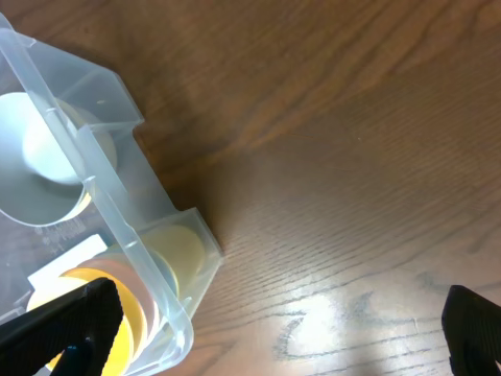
I'm teleoperating. How do I nudge the gripper in its own frame to get to the container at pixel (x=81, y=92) (mm)?
179 left, 22 up and 240 forward
